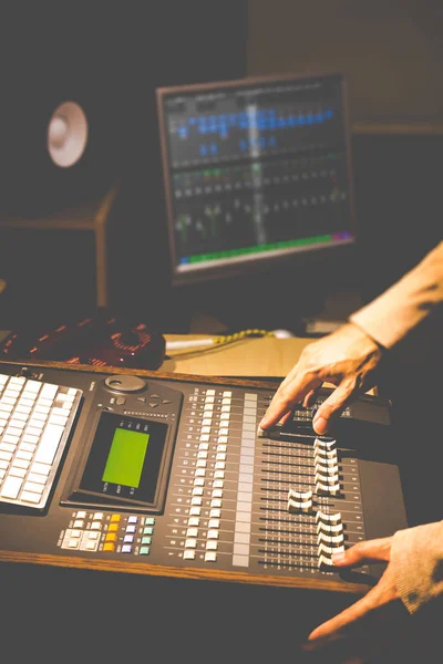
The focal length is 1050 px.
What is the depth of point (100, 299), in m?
1.86
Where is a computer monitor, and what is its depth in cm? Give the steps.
Position in the image: (254, 173)
Endpoints: (174, 286), (327, 73)
Apparent size = √((327 - 174)² + (286 - 73)²) = 262 px
Physical size ≈ 46.0 cm
Depth = focal length · physical size / apparent size = 1050 · 46.0 / 262 = 184.4 cm
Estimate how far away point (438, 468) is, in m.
2.12
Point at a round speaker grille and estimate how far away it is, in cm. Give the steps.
Position in the image: (67, 134)
Endpoints: (63, 167), (71, 102)
Apparent size = √((71 - 63)² + (167 - 102)²) = 65 px
Physical size ≈ 11.5 cm
Depth = focal length · physical size / apparent size = 1050 · 11.5 / 65 = 185.8 cm
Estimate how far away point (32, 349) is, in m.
1.60
